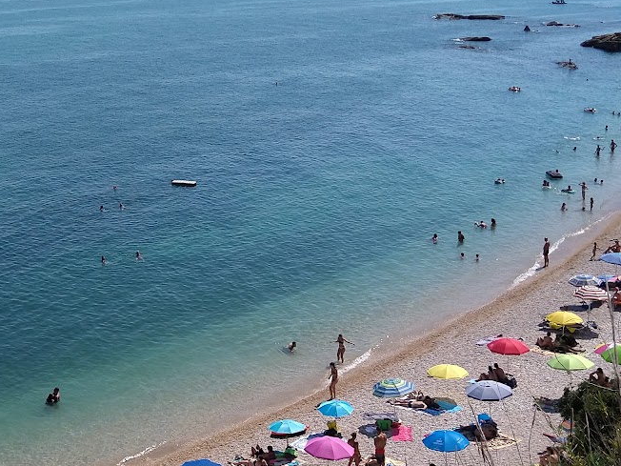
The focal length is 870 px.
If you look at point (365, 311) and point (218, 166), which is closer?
point (365, 311)

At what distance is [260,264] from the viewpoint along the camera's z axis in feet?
132

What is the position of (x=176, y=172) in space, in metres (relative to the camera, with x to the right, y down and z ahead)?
(-8.20, -3.62, 52.70)

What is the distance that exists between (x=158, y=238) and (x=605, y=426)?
25.3 m

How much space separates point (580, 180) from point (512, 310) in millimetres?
21467

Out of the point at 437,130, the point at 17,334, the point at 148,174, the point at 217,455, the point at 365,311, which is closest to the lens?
the point at 217,455

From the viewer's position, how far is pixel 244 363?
3234 cm

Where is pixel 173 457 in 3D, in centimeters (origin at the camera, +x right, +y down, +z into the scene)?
(-417, 671, 2649)

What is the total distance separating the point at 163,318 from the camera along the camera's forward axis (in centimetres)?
3435

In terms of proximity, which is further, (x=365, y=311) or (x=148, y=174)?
(x=148, y=174)

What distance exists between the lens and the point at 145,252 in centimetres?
4024

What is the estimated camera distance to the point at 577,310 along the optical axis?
36896 millimetres

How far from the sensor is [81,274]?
121 feet

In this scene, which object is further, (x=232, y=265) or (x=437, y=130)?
(x=437, y=130)

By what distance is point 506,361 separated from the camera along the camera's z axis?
107 ft

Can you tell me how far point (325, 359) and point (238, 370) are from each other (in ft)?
11.3

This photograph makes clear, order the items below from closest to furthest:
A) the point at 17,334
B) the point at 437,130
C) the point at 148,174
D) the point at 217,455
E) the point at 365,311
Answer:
the point at 217,455
the point at 17,334
the point at 365,311
the point at 148,174
the point at 437,130

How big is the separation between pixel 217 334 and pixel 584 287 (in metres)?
15.1

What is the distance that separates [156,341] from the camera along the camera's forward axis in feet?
107

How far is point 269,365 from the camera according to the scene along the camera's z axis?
32.5 meters

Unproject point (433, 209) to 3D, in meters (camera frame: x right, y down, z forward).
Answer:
(6.39, -1.39, 49.87)

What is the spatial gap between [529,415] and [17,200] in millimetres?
28324

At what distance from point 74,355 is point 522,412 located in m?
14.8
